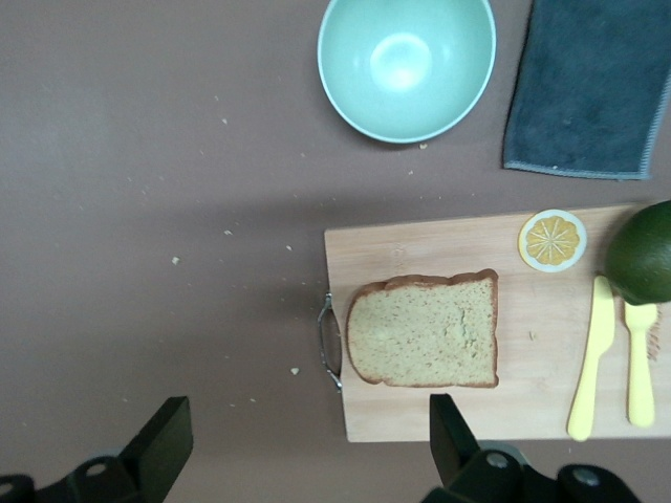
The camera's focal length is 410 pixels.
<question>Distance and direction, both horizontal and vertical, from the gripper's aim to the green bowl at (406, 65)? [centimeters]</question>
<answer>Right 7.1 centimeters / up 19.8 centimeters.</answer>
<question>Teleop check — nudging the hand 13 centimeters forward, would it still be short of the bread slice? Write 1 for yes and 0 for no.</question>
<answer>1</answer>
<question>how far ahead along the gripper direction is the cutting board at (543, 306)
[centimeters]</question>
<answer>21.8 centimeters.</answer>
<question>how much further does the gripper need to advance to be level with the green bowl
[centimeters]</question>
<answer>20.6 centimeters.</answer>
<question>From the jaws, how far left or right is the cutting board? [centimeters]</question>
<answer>Right 20.8 centimeters.</answer>
